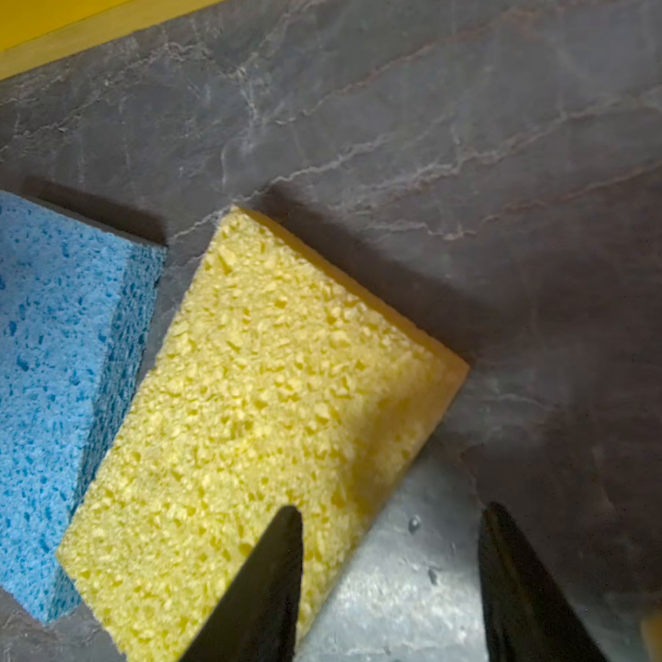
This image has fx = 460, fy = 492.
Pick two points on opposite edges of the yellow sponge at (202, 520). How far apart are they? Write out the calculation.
Physical span ≈ 12.2 cm
Edges: (120, 650), (354, 283)
Span in pixels = √((354 − 120)² + (650 − 283)²) = 435 px
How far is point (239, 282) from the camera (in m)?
0.124
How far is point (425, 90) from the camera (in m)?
0.124
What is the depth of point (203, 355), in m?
0.127
